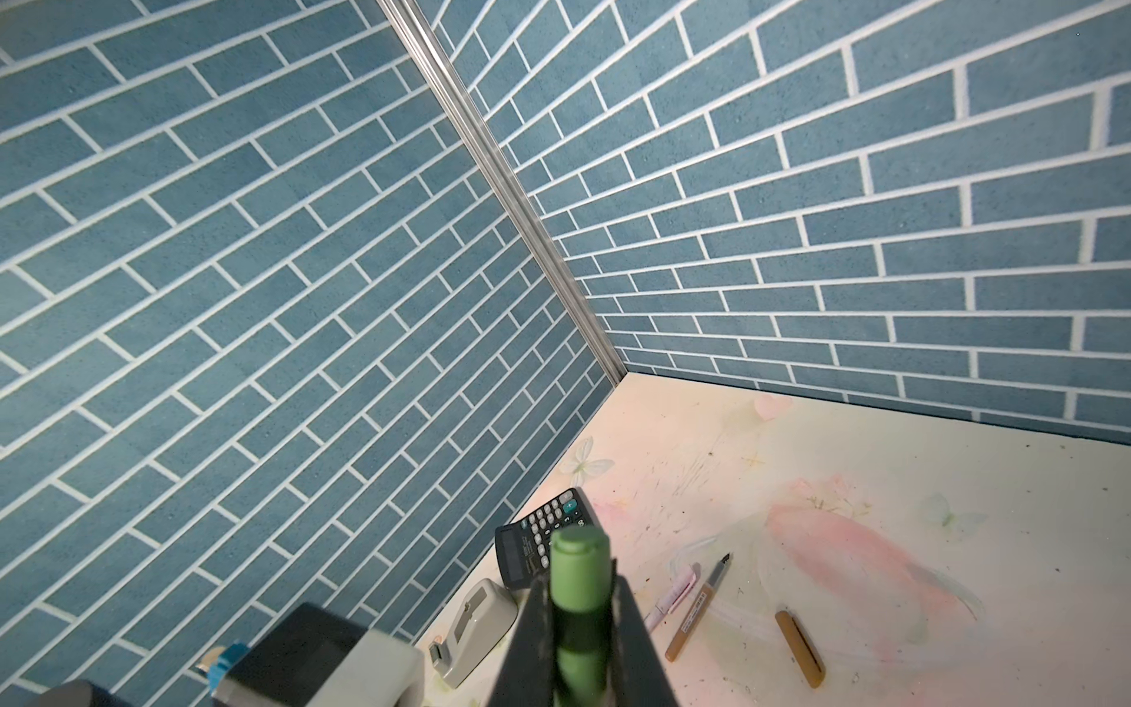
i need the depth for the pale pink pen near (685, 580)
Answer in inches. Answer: ~18.3 inches
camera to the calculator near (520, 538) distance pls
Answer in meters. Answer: ~0.614 meters
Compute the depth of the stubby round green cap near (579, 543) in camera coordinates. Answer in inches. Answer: ~3.1 inches
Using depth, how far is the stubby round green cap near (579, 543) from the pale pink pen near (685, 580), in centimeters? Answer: ~45.0 centimeters
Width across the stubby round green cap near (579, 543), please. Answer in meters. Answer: ~0.012 meters
